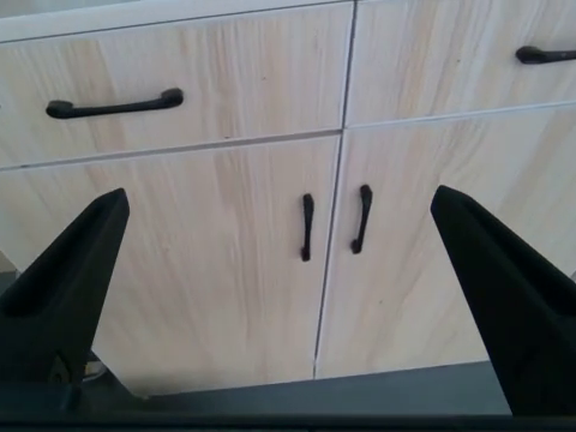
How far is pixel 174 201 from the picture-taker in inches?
19.03

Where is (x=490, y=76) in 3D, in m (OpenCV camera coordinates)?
(0.215, -0.149, 0.437)

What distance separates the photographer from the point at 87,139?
39.1cm

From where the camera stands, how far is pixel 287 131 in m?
0.433

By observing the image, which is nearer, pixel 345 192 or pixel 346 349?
pixel 345 192

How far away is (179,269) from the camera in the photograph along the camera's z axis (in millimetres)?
597

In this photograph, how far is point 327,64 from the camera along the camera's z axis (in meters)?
0.382

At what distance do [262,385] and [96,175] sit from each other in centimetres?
83.3

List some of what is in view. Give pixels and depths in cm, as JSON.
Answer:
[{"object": "cabinet doors", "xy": [340, 228], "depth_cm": 59.0}]

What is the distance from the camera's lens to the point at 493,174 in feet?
1.862

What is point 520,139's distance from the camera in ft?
1.725

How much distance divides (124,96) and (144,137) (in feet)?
0.166

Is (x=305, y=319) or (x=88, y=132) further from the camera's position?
(x=305, y=319)

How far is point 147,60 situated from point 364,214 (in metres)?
0.345

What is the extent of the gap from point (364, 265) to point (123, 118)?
1.509ft

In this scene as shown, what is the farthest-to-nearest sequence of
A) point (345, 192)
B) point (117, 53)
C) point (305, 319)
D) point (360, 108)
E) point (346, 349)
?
point (346, 349) → point (305, 319) → point (345, 192) → point (360, 108) → point (117, 53)

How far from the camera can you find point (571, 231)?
73.9 centimetres

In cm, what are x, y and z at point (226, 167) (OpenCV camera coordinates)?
(-7.2, -5.6, 45.6)
